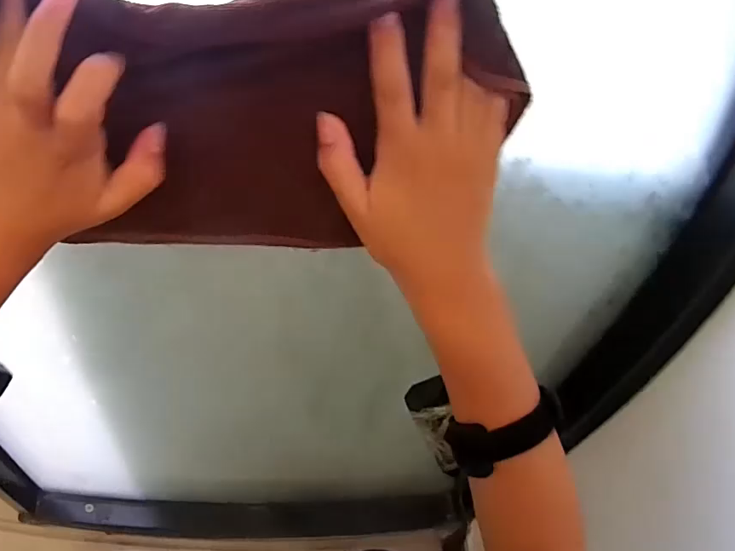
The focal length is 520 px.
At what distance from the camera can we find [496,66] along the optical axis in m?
0.231

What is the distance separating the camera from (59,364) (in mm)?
556

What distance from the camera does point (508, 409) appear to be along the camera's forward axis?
0.298 m

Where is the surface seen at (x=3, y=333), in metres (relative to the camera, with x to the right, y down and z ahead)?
(-0.451, 0.075, 0.538)

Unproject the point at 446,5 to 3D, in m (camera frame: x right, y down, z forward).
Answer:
(0.043, -0.118, 0.213)

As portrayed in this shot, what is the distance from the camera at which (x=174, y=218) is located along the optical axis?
0.898 feet

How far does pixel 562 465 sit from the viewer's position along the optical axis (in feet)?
1.011

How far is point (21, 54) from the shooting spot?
0.150 meters

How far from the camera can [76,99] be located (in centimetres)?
16.9

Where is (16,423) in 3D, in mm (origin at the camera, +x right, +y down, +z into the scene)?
(-486, 219, 599)

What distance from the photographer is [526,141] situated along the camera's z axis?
0.301 meters

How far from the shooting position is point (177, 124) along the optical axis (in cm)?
23.5
